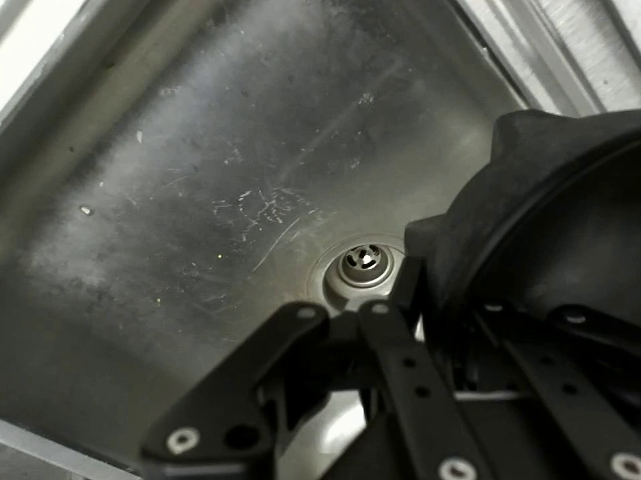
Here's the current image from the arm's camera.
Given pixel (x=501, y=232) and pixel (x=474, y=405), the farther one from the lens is pixel (x=501, y=232).
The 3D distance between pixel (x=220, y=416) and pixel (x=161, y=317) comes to 14.6 in.
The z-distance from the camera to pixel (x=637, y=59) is 8.8 in.
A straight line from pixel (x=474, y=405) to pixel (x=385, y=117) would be 11.7 in long.
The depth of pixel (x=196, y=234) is 15.9 in.
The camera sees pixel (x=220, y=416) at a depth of 3.5 in.
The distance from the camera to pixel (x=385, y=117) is 14.3 in.
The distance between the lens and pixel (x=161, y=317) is 17.3 in.
